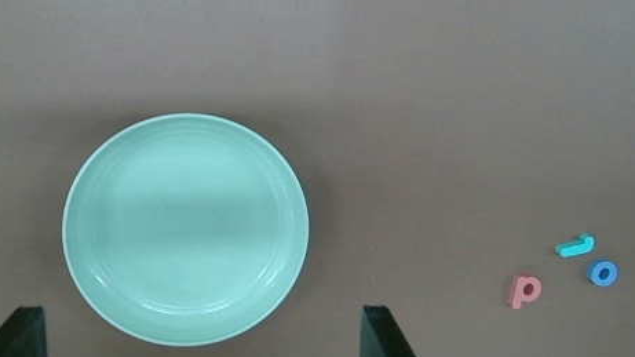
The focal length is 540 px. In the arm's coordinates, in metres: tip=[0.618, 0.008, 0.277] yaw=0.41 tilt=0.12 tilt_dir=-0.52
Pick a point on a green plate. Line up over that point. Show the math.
Green plate: at (186, 212)
Going straight down, the gripper lands at: (201, 132)
Gap right in the image ≈ -0.014 m
Gap up in the image ≈ -0.070 m
Image right, in the arm's axes = (cos(yaw), sin(yaw)) = (cos(0.41), sin(0.41)) = (0.917, 0.399)
Image up, in the arm's axes = (-sin(yaw), cos(yaw)) = (-0.399, 0.917)
Move = gap right × image right + gap up × image up = -0.014 × (0.917, 0.399) + (-0.070) × (-0.399, 0.917) = (0.015, -0.070) m
Target = tip + move = (0.618, 0.008) + (0.015, -0.070) = (0.633, -0.062) m
Distance to move = √(0.015² + (-0.070)²) = 0.072 m
Lined up to begin with (within 0.02 m)? 0.072 ≥ 0.02, so no
